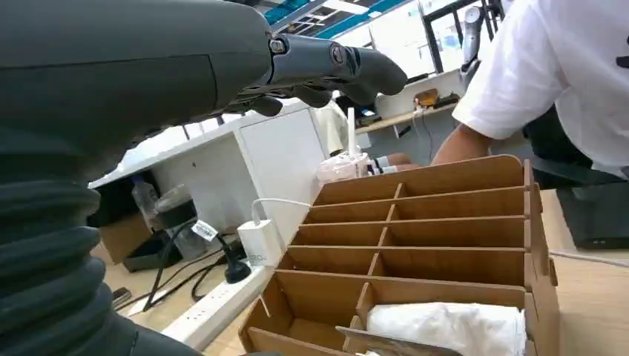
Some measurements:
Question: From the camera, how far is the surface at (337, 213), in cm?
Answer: Around 33.2 centimetres.

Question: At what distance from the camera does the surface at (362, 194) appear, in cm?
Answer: Around 34.2 centimetres.

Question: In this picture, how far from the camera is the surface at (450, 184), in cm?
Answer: Around 28.8 centimetres.

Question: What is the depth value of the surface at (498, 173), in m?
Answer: Around 0.263 metres.

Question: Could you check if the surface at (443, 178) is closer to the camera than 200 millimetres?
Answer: No.

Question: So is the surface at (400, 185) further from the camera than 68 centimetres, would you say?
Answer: No.

